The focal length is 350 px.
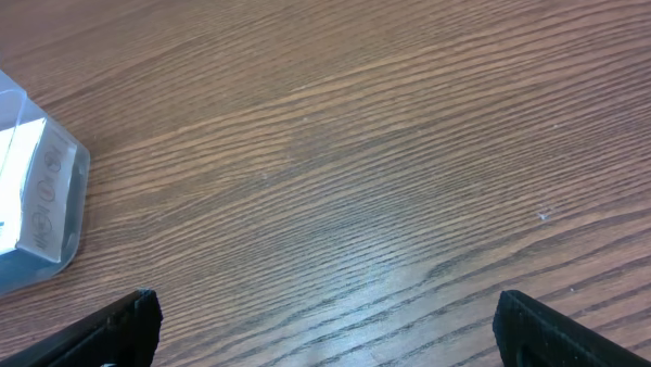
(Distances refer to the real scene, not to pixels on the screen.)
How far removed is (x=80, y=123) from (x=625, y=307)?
1.324 ft

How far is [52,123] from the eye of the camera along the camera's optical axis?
254mm

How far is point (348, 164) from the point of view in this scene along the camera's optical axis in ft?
0.763

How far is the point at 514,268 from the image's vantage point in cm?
18.0

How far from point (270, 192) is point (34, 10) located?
1.549 ft

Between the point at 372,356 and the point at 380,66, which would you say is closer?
the point at 372,356

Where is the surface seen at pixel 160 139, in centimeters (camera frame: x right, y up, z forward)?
(-13.3, 3.5, 28.0)

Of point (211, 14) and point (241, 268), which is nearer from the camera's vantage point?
point (241, 268)

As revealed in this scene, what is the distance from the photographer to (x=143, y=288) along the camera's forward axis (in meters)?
0.214

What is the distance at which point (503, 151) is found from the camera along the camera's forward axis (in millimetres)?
215

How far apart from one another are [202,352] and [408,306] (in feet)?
0.369

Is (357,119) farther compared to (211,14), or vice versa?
(211,14)

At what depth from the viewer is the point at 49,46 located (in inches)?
15.65

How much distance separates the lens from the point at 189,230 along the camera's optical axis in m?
0.230

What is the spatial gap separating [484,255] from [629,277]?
0.212 ft

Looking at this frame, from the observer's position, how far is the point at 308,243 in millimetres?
209

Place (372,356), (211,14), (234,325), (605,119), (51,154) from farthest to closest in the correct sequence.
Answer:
(211,14) → (51,154) → (605,119) → (234,325) → (372,356)

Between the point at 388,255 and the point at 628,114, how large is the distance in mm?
170

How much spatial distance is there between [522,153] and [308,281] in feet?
0.487

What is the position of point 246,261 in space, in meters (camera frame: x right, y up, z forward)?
(-0.047, -0.046, 0.211)

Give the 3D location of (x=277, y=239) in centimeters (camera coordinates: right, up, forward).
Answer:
(-2.9, -3.4, 21.4)

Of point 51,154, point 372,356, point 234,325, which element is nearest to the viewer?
point 372,356

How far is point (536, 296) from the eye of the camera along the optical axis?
17.2cm
